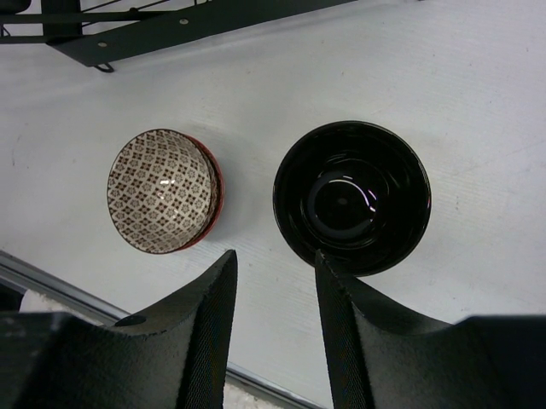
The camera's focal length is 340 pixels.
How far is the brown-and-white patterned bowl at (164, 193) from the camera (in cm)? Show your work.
Physical size ~ 11.6 cm
Edges: (133, 139), (191, 244)
Size in pixels = sqrt((191 - 133)**2 + (244 - 139)**2) = 120 px
Depth = focal length * physical size / size in pixels = 340 * 11.6 / 120 = 32.9 cm
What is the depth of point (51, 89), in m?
0.43
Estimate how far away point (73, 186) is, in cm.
41.7
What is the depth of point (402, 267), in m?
0.33
